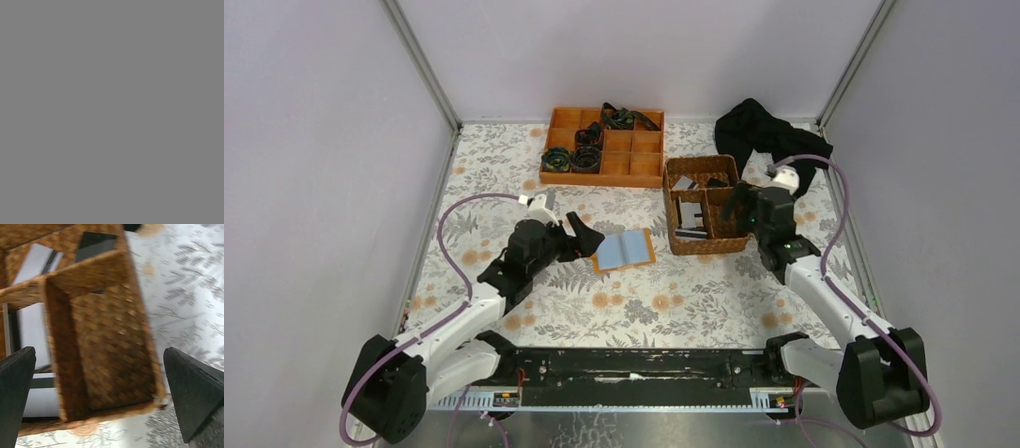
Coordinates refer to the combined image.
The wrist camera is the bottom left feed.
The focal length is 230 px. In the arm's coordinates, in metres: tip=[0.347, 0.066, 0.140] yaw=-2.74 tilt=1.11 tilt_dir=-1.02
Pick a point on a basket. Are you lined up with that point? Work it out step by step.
Basket: at (101, 328)
Spot straight below the gripper: (131, 362)
Error right in the image: about -0.036 m
Error up in the image: about 0.045 m
Image right, in the arm's axes = (cos(yaw), sin(yaw)) = (cos(-2.74), sin(-2.74)) = (-0.920, -0.391)
Image up, in the arm's axes = (-sin(yaw), cos(yaw)) = (0.391, -0.920)
Move = error right * image right + error up * image up = -0.036 * (-0.920, -0.391) + 0.045 * (0.391, -0.920) = (0.051, -0.027) m
New position = tip + move = (0.347, 0.066) + (0.051, -0.027) = (0.398, 0.039) m
Distance to move = sqrt(0.051^2 + (-0.027)^2) = 0.058 m
Lined up (within 0.02 m)? 0.058 >= 0.02, so no
